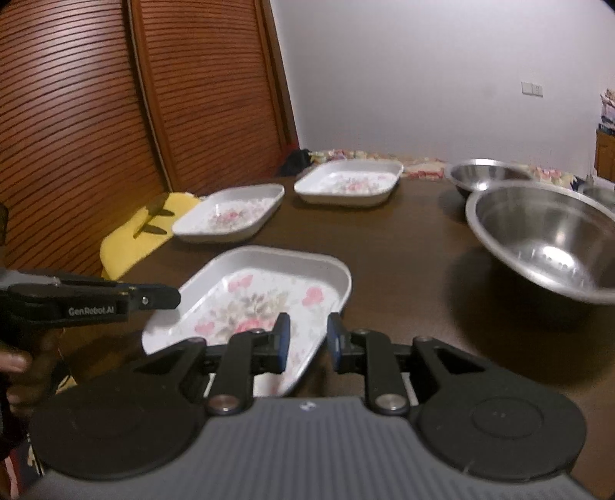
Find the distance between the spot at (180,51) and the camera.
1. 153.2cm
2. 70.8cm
2. 70.8cm
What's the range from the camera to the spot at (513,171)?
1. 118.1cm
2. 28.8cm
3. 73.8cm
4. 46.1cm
2. 28.8cm
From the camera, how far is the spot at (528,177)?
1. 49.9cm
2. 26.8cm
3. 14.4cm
2. 26.8cm
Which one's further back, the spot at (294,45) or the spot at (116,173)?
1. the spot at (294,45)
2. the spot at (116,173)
1. the spot at (294,45)
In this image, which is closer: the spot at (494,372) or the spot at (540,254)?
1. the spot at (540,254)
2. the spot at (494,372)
2. the spot at (494,372)
